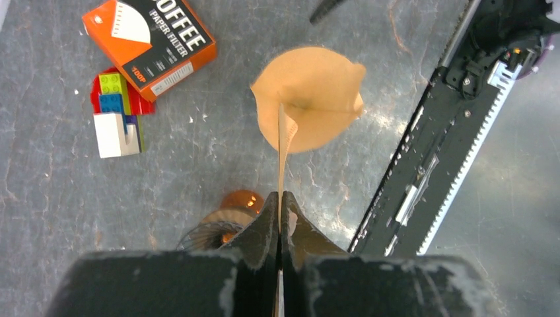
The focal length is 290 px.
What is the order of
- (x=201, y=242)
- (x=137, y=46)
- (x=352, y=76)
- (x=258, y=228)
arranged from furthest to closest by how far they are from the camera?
(x=137, y=46) > (x=201, y=242) > (x=352, y=76) > (x=258, y=228)

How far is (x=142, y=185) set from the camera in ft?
1.665

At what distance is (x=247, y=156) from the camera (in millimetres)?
504

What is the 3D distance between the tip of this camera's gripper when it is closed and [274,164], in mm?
358

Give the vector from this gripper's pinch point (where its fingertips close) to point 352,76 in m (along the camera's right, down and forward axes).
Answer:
(0.069, -0.100, 0.131)

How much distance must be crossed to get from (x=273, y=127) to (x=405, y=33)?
34.8 centimetres

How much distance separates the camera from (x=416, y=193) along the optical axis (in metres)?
0.513

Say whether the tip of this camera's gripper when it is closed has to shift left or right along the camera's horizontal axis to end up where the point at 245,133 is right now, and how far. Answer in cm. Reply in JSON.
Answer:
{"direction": "left", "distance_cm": 6.6}

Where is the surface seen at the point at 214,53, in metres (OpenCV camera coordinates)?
(-0.114, -0.172, 0.462)

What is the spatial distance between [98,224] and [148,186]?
11.8cm

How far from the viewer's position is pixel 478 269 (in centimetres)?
52.8

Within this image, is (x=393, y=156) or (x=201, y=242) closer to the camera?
(x=201, y=242)

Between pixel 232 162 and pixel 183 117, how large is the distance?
114 millimetres

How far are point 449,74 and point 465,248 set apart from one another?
12.48 inches

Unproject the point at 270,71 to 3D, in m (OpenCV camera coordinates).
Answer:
(-0.014, -0.086, 0.279)

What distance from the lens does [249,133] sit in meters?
0.500

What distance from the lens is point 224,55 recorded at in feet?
1.595

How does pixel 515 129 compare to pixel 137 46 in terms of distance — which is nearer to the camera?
pixel 137 46

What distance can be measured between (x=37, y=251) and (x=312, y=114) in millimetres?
564

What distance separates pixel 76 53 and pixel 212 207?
35.0 centimetres

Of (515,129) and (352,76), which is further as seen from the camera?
(515,129)

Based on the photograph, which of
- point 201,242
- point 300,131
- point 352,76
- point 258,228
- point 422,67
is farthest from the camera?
point 422,67

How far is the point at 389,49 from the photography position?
0.488 metres

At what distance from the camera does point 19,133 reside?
0.495 metres

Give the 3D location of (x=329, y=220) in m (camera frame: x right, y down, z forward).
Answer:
(0.082, 0.111, 0.519)

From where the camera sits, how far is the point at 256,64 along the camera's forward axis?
0.488 metres

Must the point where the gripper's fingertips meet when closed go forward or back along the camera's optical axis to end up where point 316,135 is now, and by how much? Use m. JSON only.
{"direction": "forward", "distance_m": 0.138}
